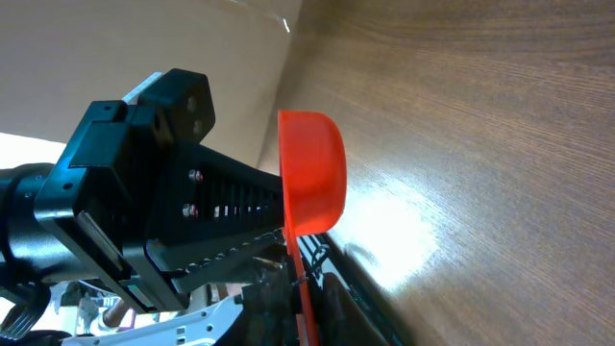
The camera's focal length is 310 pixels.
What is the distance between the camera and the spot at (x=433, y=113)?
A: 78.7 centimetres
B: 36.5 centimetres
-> B
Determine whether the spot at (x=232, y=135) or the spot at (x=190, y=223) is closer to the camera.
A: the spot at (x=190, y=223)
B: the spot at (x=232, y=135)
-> A
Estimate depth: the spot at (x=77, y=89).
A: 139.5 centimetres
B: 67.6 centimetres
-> B
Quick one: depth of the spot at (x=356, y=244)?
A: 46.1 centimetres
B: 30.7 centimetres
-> A
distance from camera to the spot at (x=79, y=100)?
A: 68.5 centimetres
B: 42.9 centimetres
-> A
